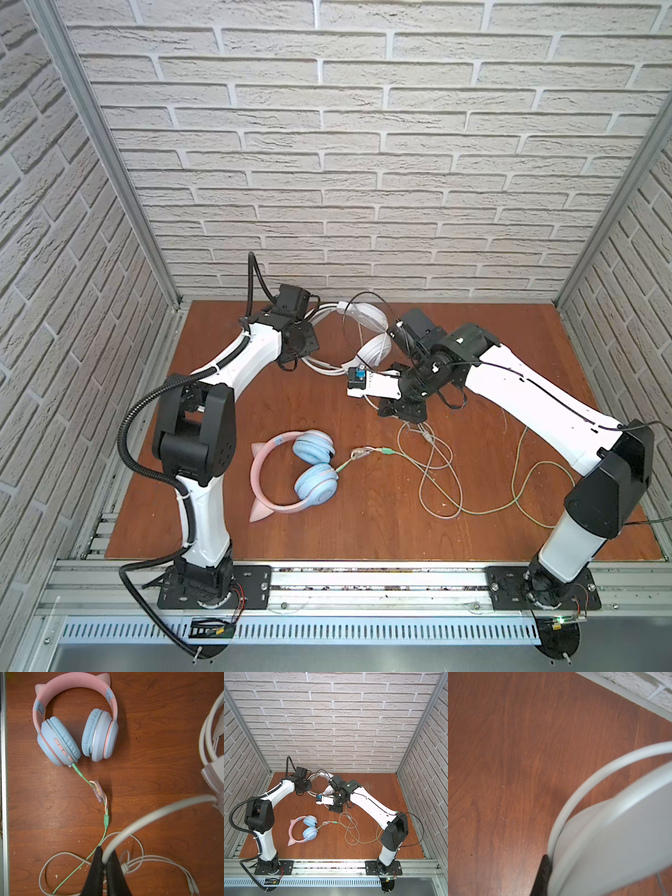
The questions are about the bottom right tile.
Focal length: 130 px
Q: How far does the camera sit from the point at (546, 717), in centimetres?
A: Approximately 21 centimetres
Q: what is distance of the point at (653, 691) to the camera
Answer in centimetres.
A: Approximately 29 centimetres
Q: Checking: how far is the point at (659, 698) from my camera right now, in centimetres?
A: Approximately 30 centimetres
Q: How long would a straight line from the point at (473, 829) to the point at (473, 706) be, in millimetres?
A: Approximately 168 millimetres
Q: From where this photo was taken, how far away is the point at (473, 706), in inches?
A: Approximately 7 inches
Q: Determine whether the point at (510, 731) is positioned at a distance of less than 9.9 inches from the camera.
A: Yes
